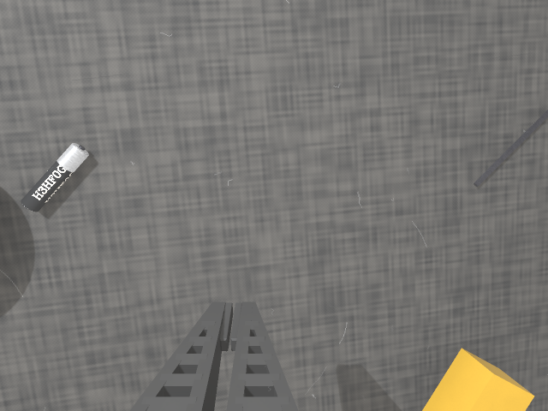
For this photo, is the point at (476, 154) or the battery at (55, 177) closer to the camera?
The battery at (55, 177) is the nearer one.
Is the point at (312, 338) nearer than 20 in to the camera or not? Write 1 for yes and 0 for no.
1
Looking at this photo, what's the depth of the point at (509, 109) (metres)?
0.257 m.
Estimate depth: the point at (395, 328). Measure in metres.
Looks like 0.269 m.
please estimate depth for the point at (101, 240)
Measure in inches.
It's about 9.1 in away.
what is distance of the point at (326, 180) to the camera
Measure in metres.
Close to 0.246 m.
